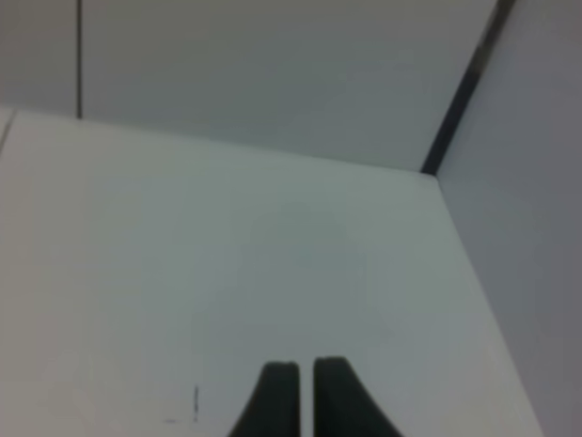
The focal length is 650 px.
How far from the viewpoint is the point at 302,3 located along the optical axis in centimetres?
64.7

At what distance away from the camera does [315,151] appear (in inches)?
30.12

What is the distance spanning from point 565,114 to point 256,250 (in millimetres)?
297

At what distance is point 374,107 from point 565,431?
38.4cm

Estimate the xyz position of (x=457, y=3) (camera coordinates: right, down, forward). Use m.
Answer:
(0.166, -0.215, 0.663)

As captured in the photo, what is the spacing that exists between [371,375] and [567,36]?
338 millimetres

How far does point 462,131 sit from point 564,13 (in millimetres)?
185

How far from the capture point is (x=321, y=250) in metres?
0.646

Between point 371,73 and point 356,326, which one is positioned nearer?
point 356,326

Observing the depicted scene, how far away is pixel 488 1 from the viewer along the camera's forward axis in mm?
664

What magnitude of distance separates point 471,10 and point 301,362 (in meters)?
0.396

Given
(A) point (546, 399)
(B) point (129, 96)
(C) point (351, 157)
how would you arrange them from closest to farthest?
(A) point (546, 399), (B) point (129, 96), (C) point (351, 157)

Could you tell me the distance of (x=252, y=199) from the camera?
68.3 centimetres

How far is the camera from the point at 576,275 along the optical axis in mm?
522

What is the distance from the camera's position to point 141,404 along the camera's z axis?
18.34 inches

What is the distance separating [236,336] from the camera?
0.535 meters

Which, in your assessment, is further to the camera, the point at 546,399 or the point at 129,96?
the point at 129,96

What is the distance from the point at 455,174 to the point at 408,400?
0.311 m

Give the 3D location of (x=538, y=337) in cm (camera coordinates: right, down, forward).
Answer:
(20.9, 10.0, 55.7)

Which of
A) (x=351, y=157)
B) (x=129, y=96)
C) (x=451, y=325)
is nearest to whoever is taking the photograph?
(x=451, y=325)

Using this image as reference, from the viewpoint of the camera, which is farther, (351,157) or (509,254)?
(351,157)

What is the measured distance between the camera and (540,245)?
572 millimetres

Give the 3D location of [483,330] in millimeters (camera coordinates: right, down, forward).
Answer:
(179, 105, 611)
